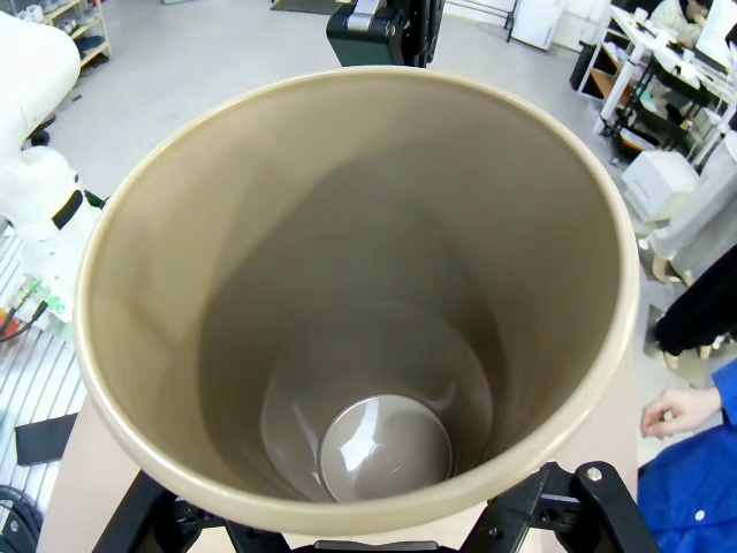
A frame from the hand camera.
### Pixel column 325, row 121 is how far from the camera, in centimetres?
12.1 centimetres

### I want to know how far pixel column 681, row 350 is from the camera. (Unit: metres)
1.452 metres

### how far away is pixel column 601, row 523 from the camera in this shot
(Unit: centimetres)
8.0 centimetres

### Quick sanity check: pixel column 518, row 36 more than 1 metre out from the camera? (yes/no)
yes

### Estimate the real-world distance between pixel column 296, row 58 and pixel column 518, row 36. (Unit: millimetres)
1893 millimetres

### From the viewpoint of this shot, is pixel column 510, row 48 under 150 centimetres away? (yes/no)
no

